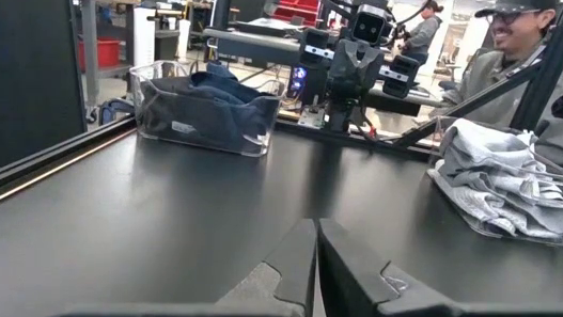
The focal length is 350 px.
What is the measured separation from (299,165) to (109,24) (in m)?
3.60

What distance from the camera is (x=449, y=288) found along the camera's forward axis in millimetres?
366

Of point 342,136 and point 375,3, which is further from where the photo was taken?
point 342,136

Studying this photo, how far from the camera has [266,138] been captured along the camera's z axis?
2.091 feet

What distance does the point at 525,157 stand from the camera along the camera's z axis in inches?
19.47

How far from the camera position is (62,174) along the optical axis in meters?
0.47

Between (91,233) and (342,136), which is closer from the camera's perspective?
(91,233)

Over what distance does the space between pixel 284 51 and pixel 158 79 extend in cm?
55.4

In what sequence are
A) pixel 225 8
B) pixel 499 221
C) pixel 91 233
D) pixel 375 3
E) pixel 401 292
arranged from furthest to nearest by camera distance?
pixel 225 8, pixel 375 3, pixel 499 221, pixel 91 233, pixel 401 292

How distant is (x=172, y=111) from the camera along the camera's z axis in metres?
0.60

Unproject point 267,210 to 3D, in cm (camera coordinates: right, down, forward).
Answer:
(-1.8, 7.0, 46.2)

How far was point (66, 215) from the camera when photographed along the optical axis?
0.39 m

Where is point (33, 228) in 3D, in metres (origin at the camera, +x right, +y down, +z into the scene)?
(-0.259, 0.074, 0.358)

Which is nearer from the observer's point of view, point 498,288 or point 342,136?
point 498,288

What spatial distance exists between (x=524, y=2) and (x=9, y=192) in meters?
1.08

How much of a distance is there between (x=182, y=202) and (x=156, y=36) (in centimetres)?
363.8

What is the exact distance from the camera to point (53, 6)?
169.0 cm

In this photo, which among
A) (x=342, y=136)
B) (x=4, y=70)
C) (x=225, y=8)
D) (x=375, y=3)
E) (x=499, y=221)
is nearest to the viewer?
(x=499, y=221)

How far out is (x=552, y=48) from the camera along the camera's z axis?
653mm

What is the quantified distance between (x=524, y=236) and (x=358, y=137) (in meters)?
0.37

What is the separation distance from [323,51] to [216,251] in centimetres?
37.8

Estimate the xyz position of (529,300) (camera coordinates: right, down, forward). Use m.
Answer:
(0.273, 0.156, 0.368)

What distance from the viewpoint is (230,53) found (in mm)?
1189
